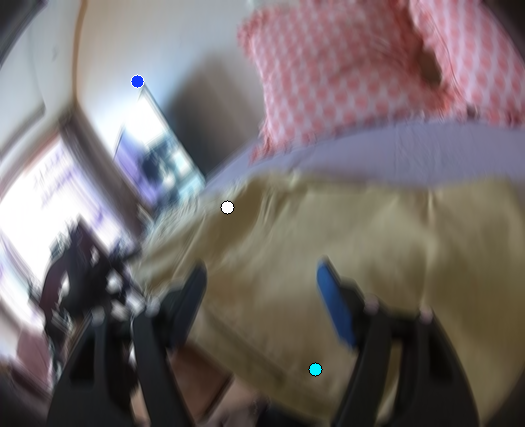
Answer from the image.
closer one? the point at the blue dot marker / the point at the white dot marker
The point at the white dot marker
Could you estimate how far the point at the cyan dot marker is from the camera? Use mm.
Roughly 100 mm
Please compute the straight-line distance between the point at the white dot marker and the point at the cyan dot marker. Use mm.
Roughly 265 mm
